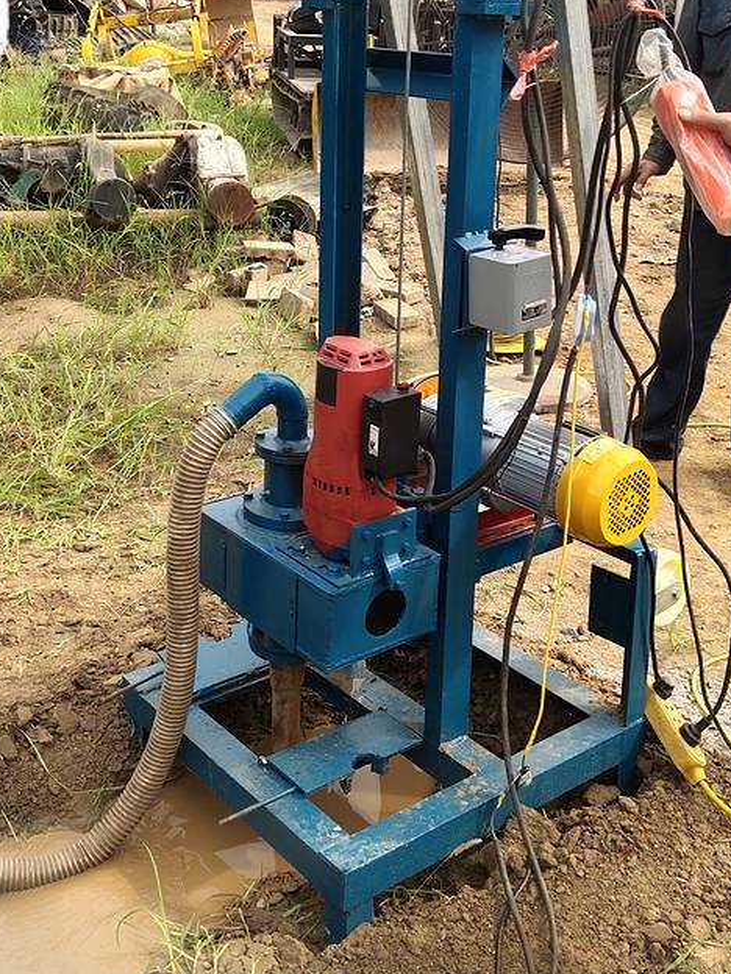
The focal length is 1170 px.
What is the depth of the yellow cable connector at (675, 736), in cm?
241.2
